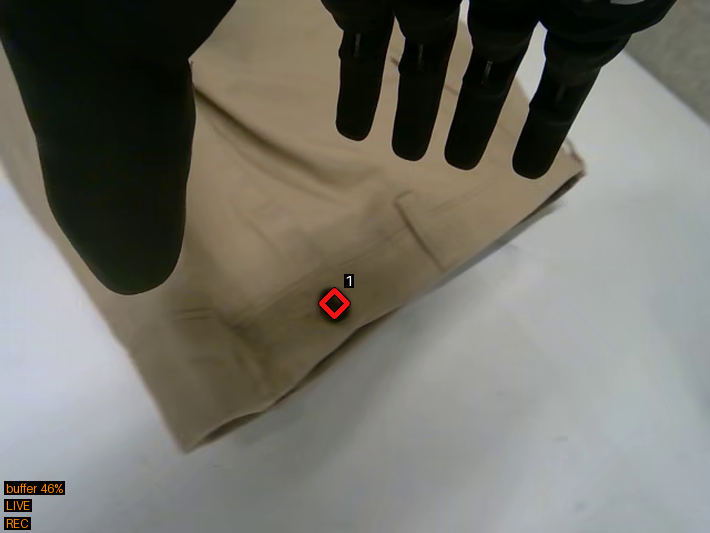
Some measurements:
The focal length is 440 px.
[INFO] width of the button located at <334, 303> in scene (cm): 1.8
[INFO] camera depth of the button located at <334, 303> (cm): 25.3
